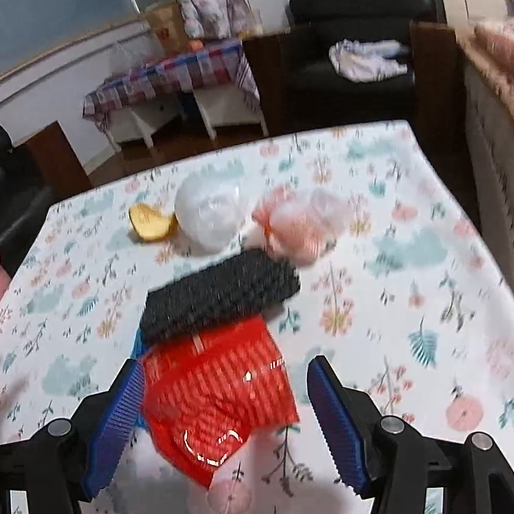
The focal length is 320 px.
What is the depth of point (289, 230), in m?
0.21
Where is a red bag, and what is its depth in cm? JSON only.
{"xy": [220, 384], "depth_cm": 14.7}
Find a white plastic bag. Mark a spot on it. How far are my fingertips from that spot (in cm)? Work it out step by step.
Where the fingertips would meet: at (230, 370), depth: about 12.9 cm
White plastic bag: at (211, 206), depth: about 25.2 cm
Ahead = object depth - fingertip depth = 25.2 - 12.9 = 12.3 cm
Right of the fingertips: about -1.4 cm
Down from the fingertips: about -9.6 cm
Total distance = sqrt(ahead^2 + right^2 + down^2) = sqrt(12.3^2 + (-1.4)^2 + (-9.6)^2) = 15.7 cm
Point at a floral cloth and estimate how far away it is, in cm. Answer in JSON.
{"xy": [410, 310], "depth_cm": 18.0}
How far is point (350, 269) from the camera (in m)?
0.22
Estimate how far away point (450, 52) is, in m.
0.72
